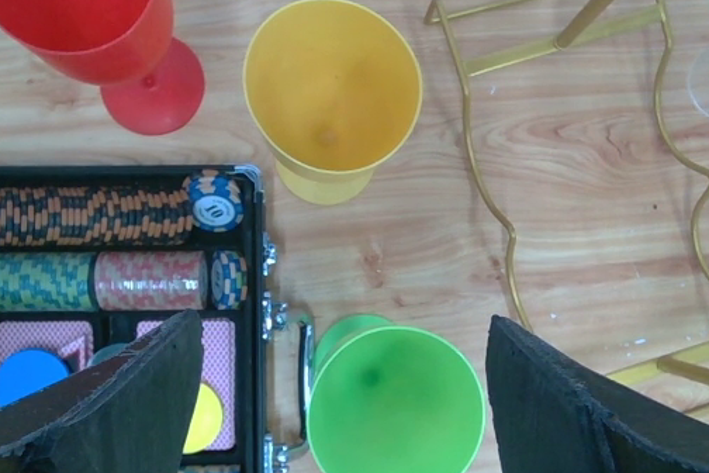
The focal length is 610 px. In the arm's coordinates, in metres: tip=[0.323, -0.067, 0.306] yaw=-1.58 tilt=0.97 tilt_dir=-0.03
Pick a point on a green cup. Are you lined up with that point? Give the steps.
Green cup: pixel (395, 400)
Spot straight below the gripper: (326, 312)
Error right in the picture ~ 0.040 m
Error up in the picture ~ -0.051 m
Picture right, in the arm's axes = (cos(yaw), sin(yaw)) = (cos(-1.58), sin(-1.58)) = (-0.009, -1.000)
Picture up, in the arm's axes = (-sin(yaw), cos(yaw)) = (1.000, -0.009)
Move = error right * picture right + error up * picture up = 0.040 * (-0.009, -1.000) + (-0.051) * (1.000, -0.009) = (-0.051, -0.040) m
Target = tip + move = (0.323, -0.067) + (-0.051, -0.040) = (0.272, -0.107) m
Distance to move = sqrt((-0.051)**2 + (-0.040)**2) = 0.065 m
Lined up (within 0.02 m)? 0.065 >= 0.02, so no
